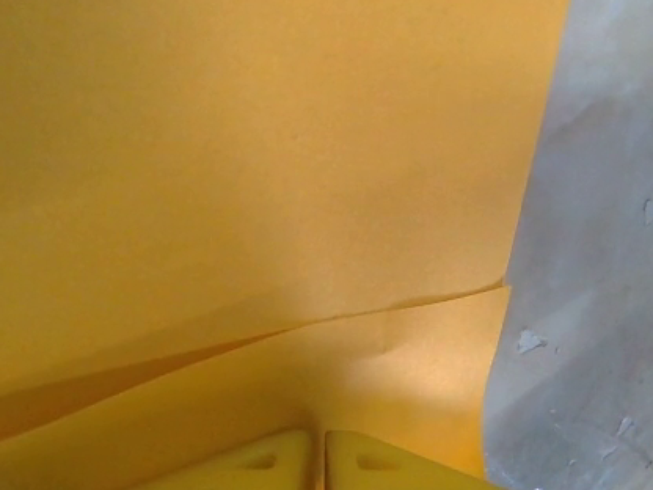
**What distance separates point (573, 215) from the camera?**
It's 12.8 cm away.

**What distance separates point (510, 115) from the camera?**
It's 10.2 cm away.

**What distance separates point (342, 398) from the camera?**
It's 9.5 cm away.

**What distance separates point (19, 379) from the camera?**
It's 6.2 cm away.

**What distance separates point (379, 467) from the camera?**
It's 8.1 cm away.

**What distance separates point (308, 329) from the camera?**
It's 8.6 cm away.

